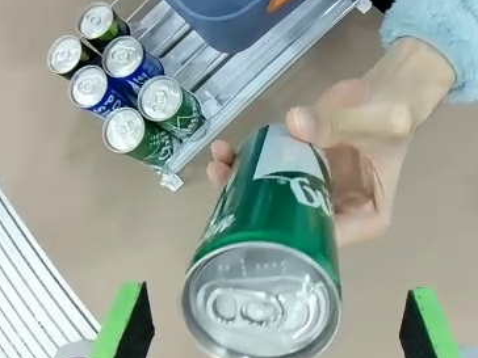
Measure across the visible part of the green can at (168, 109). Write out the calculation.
True size ~ 4.8 cm
Opposite edges: (157, 124), (184, 90)
Size in pixels = sqrt((184 - 157)**2 + (124 - 90)**2) = 43 px
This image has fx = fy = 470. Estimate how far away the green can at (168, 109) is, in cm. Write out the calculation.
Depth = focal length * true size / size in pixels = 470 * 4.8 / 43 = 52.5 cm
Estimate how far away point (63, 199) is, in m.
0.66
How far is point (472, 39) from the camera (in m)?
0.32
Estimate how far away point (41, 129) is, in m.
0.68
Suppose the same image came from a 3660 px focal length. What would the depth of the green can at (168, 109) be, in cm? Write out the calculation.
Depth = focal length * true size / size in pixels = 3660 * 4.8 / 43 = 408.6 cm
